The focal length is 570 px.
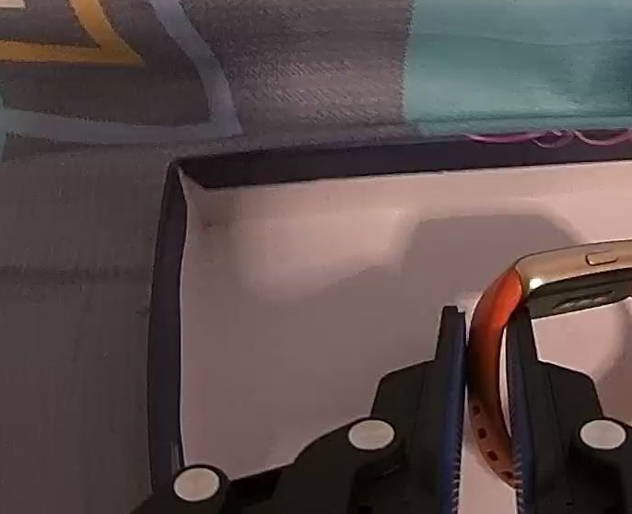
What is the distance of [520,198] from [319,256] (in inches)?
2.42

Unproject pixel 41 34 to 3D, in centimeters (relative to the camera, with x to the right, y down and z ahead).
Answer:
(-10.6, -7.4, 18.0)

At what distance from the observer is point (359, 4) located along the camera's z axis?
0.17m

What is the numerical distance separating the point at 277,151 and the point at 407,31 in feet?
0.24

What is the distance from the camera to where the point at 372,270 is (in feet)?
0.51

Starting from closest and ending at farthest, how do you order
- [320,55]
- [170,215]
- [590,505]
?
[590,505] < [170,215] < [320,55]

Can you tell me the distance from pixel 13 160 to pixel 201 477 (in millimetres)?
153

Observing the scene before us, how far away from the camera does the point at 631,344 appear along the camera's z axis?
141 millimetres

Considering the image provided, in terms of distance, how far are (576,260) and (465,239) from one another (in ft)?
0.16

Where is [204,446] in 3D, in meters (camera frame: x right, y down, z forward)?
(-0.030, 0.048, 0.138)

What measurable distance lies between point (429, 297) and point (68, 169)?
0.409ft

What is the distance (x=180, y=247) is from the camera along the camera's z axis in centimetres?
14.2

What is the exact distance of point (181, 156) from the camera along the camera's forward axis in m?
0.14

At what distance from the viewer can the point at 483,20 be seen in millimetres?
177

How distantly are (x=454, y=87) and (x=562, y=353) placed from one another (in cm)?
11.1

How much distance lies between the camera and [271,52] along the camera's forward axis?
19.1cm

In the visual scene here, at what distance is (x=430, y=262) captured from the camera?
0.15m

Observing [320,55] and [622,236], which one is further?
[320,55]

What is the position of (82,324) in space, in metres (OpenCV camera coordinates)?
(-0.069, 0.021, 0.154)

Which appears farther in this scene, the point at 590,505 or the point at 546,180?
the point at 546,180

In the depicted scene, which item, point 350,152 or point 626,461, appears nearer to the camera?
point 626,461

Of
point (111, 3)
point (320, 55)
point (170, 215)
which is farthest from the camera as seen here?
point (320, 55)

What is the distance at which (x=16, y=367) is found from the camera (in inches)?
5.82
